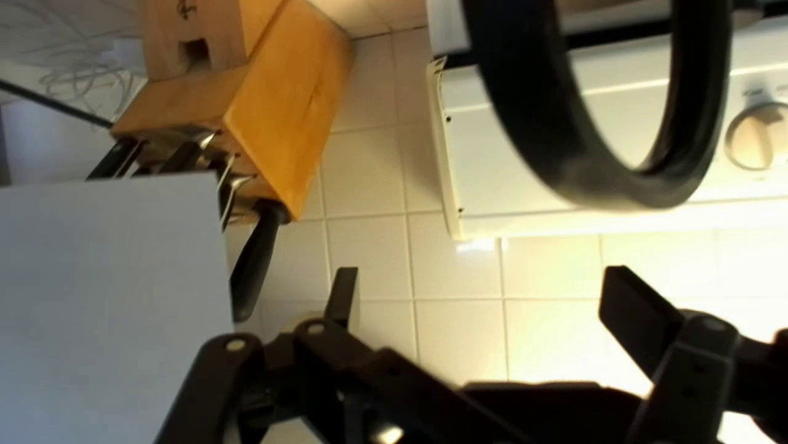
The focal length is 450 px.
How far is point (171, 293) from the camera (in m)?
0.237
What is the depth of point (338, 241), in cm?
61.6
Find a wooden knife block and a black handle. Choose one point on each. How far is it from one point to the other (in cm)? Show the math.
Wooden knife block: at (266, 100), depth ≈ 37.2 cm
Black handle: at (250, 270), depth ≈ 34.7 cm
Offset across the image ≈ 13.7 cm
Depth offset = 37.2 - 34.7 = 2.5 cm
Total distance = sqrt(offset across the image^2 + depth offset^2) = sqrt(13.7^2 + 2.5^2) = 13.9 cm
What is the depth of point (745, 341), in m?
0.116
